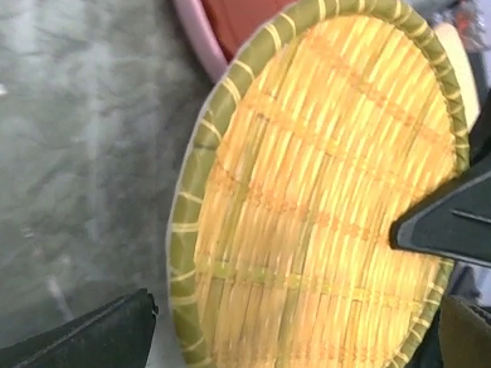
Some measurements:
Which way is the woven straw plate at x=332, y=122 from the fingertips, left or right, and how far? 1.2 centimeters right.
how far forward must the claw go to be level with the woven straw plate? 7.3 centimeters.
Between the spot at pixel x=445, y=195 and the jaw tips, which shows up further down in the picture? The jaw tips.
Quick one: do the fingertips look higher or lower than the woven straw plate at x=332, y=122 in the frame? Lower.
